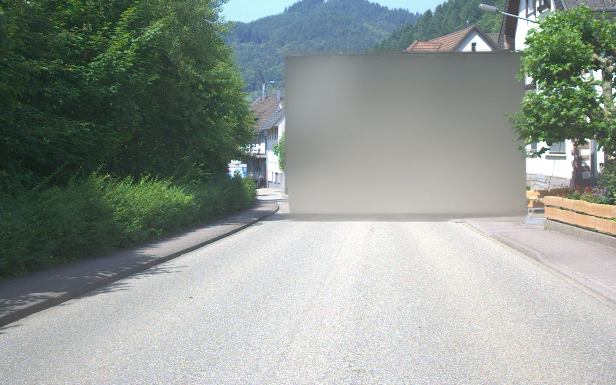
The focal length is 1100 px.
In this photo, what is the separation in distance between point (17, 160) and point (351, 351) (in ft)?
68.1

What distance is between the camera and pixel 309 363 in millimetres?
9164

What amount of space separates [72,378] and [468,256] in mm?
12870

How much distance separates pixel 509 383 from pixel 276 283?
8.17 m

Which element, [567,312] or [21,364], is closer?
[21,364]

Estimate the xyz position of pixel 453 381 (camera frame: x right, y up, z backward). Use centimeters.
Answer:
(113, -147, -840)

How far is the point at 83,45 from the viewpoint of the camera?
3030 cm

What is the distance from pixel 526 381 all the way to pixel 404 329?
292 cm

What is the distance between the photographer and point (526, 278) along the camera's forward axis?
16.6 m

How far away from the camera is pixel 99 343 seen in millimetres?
10872

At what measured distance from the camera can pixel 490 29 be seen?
7870 cm

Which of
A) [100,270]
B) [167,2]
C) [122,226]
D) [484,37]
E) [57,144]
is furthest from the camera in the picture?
[484,37]

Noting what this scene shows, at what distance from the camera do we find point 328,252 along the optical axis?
879 inches

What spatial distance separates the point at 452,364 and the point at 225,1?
91.0 feet

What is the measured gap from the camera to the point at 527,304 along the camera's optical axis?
527 inches

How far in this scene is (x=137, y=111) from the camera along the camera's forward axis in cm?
3144

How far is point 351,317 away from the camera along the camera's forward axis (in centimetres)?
1204

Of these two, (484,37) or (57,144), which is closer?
(57,144)

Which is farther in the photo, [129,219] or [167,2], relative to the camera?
[167,2]

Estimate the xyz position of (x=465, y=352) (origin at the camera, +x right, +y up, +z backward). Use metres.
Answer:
(1.41, -1.44, -9.73)

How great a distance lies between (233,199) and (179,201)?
1074 centimetres

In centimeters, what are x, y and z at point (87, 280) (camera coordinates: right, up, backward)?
(-338, -141, -1701)

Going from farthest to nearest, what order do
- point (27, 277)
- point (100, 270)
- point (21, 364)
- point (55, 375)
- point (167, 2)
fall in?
1. point (167, 2)
2. point (100, 270)
3. point (27, 277)
4. point (21, 364)
5. point (55, 375)
